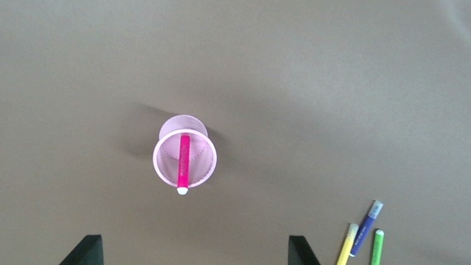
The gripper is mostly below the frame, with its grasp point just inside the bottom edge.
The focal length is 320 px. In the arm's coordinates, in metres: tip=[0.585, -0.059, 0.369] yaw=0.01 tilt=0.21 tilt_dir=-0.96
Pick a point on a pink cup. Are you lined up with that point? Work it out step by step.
Pink cup: pixel (202, 158)
Going straight down, the gripper lands at: (182, 120)
Gap right in the image ≈ 0.030 m
Gap up in the image ≈ -0.068 m
Image right, in the arm's axes = (cos(yaw), sin(yaw)) = (cos(0.01), sin(0.01)) = (1.000, 0.010)
Image up, in the arm's axes = (-sin(yaw), cos(yaw)) = (-0.010, 1.000)
Move = gap right × image right + gap up × image up = 0.030 × (1.000, 0.010) + (-0.068) × (-0.010, 1.000) = (0.031, -0.068) m
Target = tip + move = (0.585, -0.059) + (0.031, -0.068) = (0.616, -0.127) m
Distance to move = √(0.031² + (-0.068)²) = 0.075 m
Lined up (within 0.02 m)? 0.075 ≥ 0.02, so no
